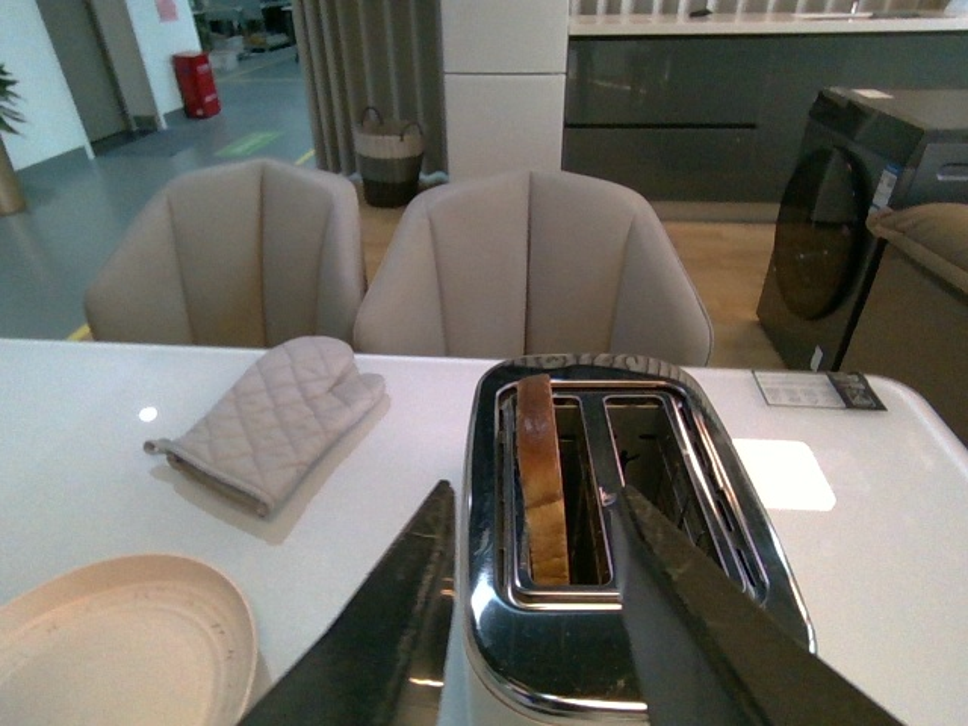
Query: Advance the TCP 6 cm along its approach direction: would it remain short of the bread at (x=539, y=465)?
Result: yep
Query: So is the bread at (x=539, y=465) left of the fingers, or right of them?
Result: right
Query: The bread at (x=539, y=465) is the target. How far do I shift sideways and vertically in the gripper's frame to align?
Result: right by 1.8 cm / down by 11.3 cm
